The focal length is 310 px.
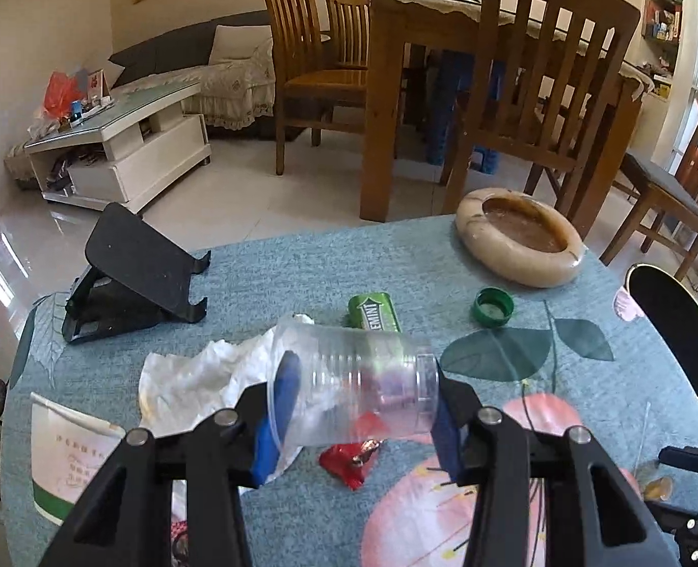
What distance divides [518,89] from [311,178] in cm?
90.0

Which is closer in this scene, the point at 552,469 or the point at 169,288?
the point at 552,469

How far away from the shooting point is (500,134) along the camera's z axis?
69.2 cm

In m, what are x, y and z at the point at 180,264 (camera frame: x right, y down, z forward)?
(-0.131, -0.014, 0.219)

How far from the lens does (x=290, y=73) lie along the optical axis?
1023mm

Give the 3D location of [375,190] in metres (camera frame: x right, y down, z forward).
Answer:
(0.085, -0.303, 0.992)

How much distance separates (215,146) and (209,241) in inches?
35.36

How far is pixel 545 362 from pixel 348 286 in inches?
6.35

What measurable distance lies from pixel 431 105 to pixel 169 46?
2260 millimetres

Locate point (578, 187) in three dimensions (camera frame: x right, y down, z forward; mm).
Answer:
(742, -308, 780)

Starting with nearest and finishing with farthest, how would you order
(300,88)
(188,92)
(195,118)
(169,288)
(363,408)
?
(363,408) < (169,288) < (300,88) < (188,92) < (195,118)

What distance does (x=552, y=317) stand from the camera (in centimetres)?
21.9

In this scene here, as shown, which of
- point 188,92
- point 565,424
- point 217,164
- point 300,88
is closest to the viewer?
point 565,424

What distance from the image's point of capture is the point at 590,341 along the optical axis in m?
0.202

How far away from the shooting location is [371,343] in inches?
3.75

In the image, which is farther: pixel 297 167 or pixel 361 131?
pixel 297 167

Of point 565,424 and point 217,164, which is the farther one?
point 217,164

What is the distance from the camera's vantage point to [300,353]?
0.089 m

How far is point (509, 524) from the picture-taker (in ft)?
0.130

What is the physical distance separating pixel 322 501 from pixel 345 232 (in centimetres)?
21.8

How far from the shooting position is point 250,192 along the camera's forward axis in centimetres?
119.7

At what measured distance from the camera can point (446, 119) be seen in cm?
130.5

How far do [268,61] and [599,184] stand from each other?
1.534m
